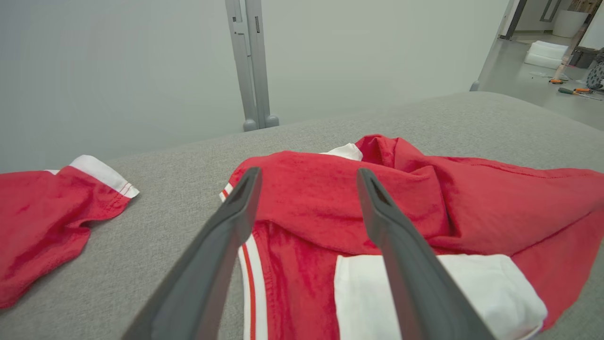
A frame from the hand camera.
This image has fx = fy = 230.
**Question:** Check whether the camera can see a red cloth. (yes/no)
**Answer:** yes

